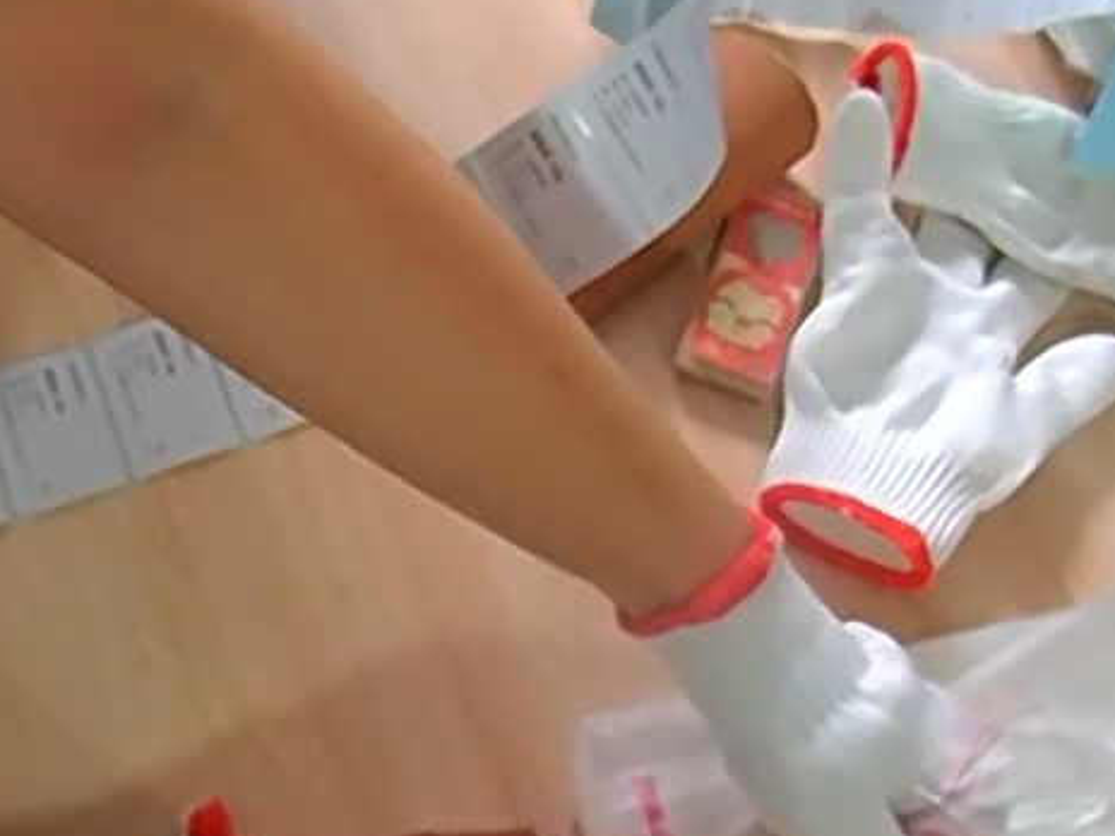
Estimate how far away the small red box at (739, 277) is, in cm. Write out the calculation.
Endpoints: (793, 182), (715, 388)
Actual span ≈ 8.5 cm
Apparent span = √((793 - 715)² + (388 - 182)²) = 220 px
Focal length ≈ 1500 px
Depth = focal length × actual span / apparent span = 1500 × 8.5 / 220 = 58.0 cm
